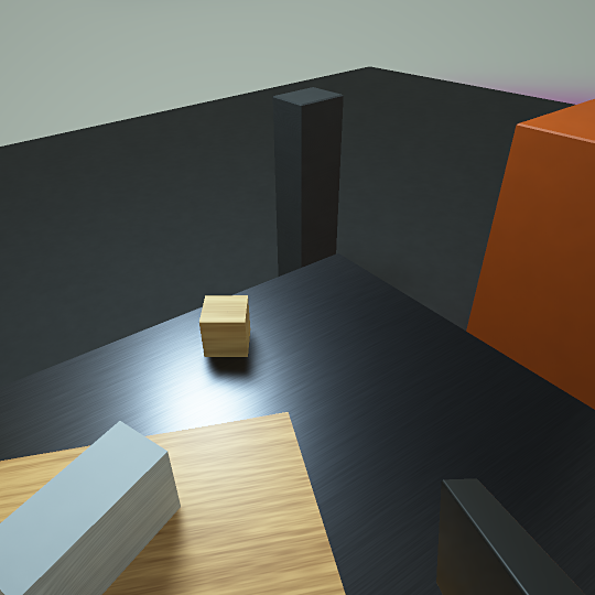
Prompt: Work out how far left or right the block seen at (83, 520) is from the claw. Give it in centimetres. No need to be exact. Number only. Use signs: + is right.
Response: -8

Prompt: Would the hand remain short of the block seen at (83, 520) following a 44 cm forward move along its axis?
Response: no

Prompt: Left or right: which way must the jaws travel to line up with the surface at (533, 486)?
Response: right

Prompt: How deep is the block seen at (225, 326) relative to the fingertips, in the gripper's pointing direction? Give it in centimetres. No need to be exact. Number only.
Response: 39

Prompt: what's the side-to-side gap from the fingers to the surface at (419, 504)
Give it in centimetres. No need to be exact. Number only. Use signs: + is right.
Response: 14

